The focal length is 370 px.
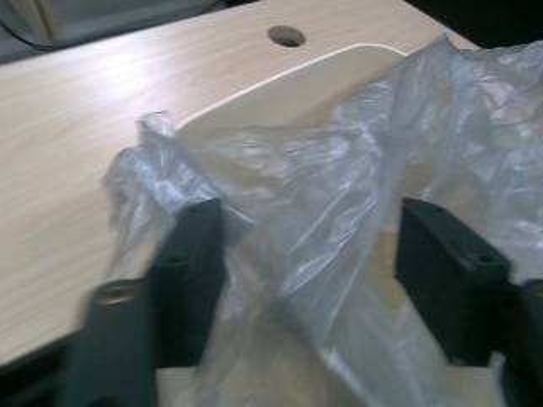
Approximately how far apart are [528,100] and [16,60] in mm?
1550

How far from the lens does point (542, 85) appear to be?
185 millimetres

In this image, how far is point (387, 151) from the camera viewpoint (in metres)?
0.174

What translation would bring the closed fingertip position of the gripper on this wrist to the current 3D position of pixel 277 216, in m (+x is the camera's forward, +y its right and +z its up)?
(0.044, -0.009, 0.001)

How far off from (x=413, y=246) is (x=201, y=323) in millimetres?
54

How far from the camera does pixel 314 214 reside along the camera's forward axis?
0.159m

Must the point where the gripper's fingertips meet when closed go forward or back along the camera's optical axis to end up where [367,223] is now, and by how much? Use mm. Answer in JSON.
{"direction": "forward", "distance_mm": 45}

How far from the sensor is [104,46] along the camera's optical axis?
39.6cm

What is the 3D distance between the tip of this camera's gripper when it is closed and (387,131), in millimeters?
91

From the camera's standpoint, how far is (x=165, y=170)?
5.94 inches

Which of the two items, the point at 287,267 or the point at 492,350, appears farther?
the point at 287,267

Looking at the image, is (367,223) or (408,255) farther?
(367,223)

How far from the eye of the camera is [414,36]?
521mm

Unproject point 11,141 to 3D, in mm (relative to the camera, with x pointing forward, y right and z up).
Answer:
(305, -217, 52)

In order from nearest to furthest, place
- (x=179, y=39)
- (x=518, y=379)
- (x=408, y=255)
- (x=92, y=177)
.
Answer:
1. (x=518, y=379)
2. (x=408, y=255)
3. (x=92, y=177)
4. (x=179, y=39)

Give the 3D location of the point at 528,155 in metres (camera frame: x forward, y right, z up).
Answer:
(0.170, 0.121, 0.023)

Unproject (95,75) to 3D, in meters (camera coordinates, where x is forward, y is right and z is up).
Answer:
(0.367, -0.176, 0.128)

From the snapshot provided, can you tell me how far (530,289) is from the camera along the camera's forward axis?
2.56 inches

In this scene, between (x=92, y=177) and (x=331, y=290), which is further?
(x=92, y=177)

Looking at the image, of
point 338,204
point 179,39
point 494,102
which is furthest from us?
point 179,39

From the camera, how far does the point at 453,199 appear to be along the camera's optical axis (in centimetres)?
17.2

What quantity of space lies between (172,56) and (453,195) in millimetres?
343

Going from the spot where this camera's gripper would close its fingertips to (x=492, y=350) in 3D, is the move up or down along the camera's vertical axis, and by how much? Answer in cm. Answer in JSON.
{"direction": "down", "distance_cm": 2.3}

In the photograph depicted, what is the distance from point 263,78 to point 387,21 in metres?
0.250

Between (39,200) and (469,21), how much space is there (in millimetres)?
623

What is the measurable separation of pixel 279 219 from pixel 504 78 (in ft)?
0.473

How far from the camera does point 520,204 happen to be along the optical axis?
16.6 cm
